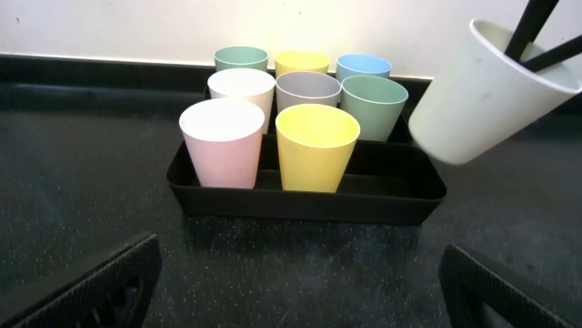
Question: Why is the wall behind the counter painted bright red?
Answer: The wall isn't red; it is a pale, whitish colour.

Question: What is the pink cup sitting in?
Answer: A black tray

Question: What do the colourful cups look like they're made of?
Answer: They seem to be made of plastic.

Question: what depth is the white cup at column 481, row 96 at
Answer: 17.4 cm.

